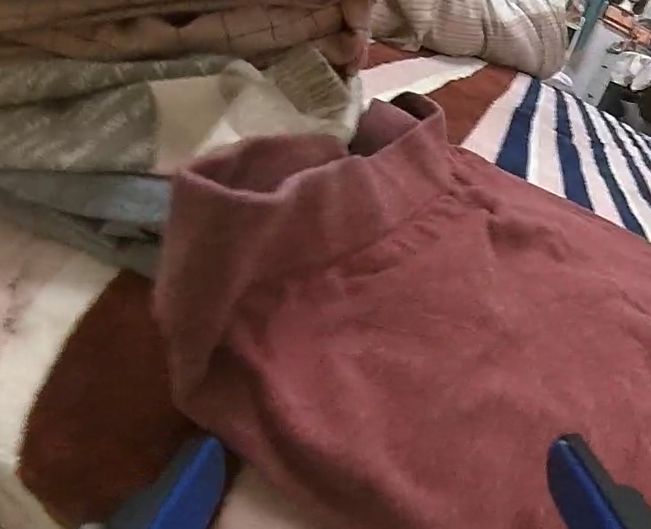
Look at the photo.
distance from camera to the maroon pants @ [465, 331] (centimetres)? A rough figure will do.
=> 15
distance from camera to the surface at [485, 305] (centimetres)? A rough figure will do.
=> 16
distance from camera to the striped blanket @ [10, 346] (centimetres)? A rough figure will do.
=> 13
distance from camera to the surface at [599, 511] (centimetres)? A rough figure will do.
=> 7
distance from camera to the surface at [7, 152] (centimetres)? A rough figure will do.
=> 14
distance from camera to the surface at [94, 123] (centimetres)? A rough figure will do.
=> 14
So how far away from us is the surface at [428, 337] in this picture (centimetres)? A rough figure will do.
=> 15
